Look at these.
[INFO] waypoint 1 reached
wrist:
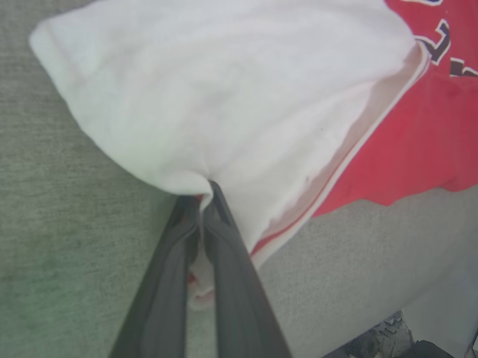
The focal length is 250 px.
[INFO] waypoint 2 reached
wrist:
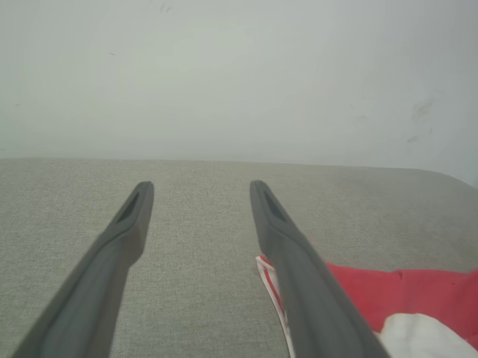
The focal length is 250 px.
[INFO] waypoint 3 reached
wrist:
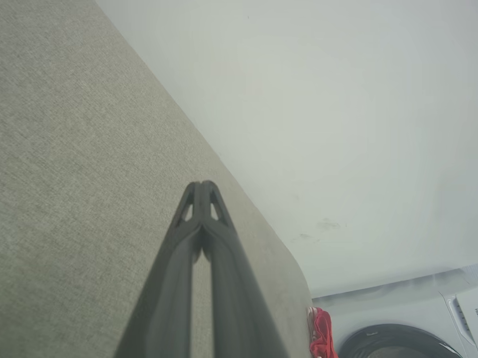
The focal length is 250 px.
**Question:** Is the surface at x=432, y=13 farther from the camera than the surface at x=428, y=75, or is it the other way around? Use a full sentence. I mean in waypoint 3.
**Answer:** Out of the surface at x=432, y=13 and the surface at x=428, y=75, the one further from the camera is the surface at x=428, y=75.

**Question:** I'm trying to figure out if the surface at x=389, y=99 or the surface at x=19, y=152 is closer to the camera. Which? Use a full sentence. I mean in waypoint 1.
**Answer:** In the comparison between the surface at x=389, y=99 and the surface at x=19, y=152, the closer to the camera is the surface at x=19, y=152.

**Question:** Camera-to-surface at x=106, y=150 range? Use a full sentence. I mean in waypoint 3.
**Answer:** Relative to the camera, the surface at x=106, y=150 sits at a depth of 21.4 cm.

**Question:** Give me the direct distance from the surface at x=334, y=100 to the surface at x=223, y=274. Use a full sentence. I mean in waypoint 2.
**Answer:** The segment joining the surface at x=334, y=100 and the surface at x=223, y=274 has a length of 56.3 cm.

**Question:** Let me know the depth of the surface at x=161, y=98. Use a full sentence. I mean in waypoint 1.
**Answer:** The camera is separated from the surface at x=161, y=98 by 8.9 cm.

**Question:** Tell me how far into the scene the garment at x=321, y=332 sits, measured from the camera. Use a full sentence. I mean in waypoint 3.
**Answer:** The garment at x=321, y=332 has a depth from the camera of 53.8 cm.

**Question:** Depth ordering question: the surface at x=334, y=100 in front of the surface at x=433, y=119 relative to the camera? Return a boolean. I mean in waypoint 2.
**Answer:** True

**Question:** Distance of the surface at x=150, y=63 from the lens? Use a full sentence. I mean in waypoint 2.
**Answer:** The camera is separated from the surface at x=150, y=63 by 50.0 cm.

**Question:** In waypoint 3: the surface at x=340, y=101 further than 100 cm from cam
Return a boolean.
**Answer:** False

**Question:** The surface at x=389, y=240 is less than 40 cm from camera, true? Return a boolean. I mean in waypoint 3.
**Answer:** False

